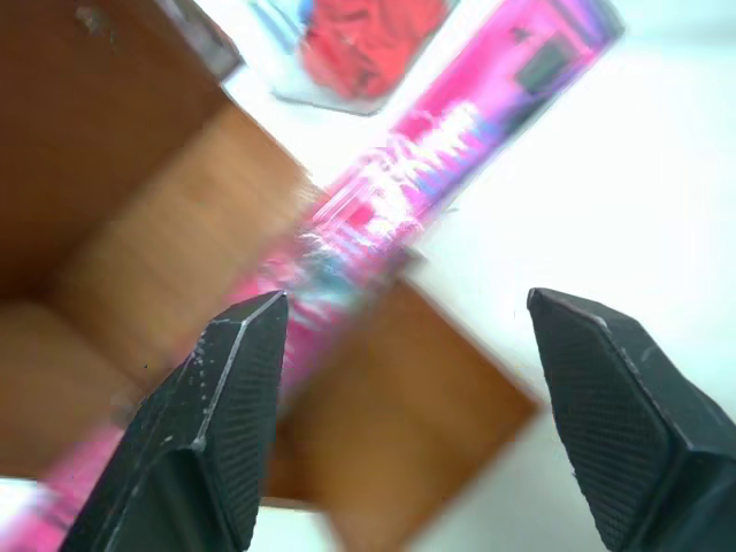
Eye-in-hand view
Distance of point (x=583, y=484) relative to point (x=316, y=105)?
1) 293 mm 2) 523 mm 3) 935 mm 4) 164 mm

2

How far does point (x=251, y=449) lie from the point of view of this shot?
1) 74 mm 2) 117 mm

1

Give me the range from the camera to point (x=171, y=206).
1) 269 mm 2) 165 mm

1

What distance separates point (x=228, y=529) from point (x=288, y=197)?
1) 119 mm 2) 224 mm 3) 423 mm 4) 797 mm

2

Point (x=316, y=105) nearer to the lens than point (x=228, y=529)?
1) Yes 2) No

2

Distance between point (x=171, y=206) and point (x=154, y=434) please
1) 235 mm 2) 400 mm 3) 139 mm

1

